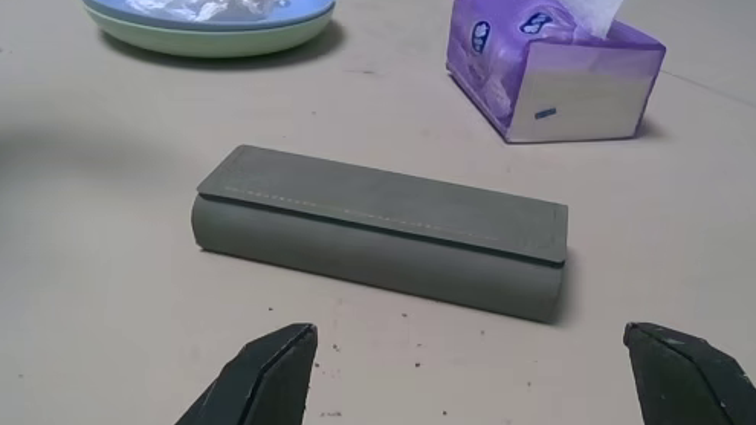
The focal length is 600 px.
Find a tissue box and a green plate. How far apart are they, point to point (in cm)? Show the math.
Tissue box: at (546, 81), depth ≈ 35.3 cm
Green plate: at (193, 43), depth ≈ 41.2 cm
Difference in the image plane ≈ 23.4 cm
Depth difference = 41.2 − 35.3 = 5.9 cm
Total distance = √(difference in the image plane² + depth difference²) = √(23.4² + 5.9²) = 24.1 cm
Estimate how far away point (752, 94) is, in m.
0.500
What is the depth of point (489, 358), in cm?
22.1
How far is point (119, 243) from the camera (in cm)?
25.0
